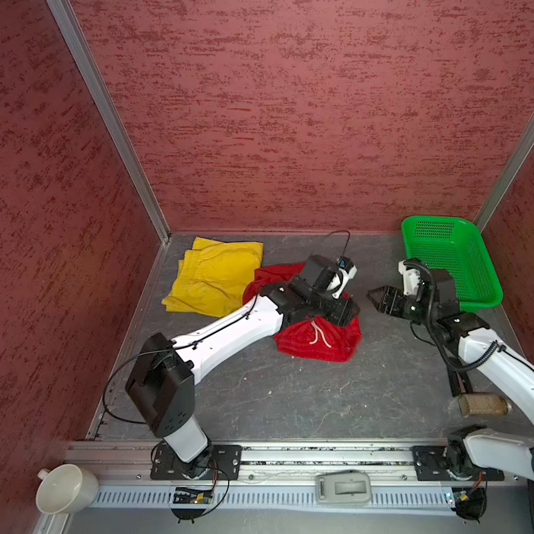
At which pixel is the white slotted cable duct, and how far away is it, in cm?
(406, 494), 72.1 cm
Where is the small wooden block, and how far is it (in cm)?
(470, 404), 80.0 cm
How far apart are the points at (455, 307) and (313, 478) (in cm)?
50.6
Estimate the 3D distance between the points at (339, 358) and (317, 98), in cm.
71.6
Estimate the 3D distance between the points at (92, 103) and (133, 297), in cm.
57.9
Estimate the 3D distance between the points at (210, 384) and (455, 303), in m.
0.652
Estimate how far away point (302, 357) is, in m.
0.907
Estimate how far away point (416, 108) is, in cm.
90.1
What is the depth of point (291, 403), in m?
0.842
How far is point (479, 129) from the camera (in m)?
0.954
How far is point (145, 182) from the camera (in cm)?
108.5
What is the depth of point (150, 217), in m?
1.176
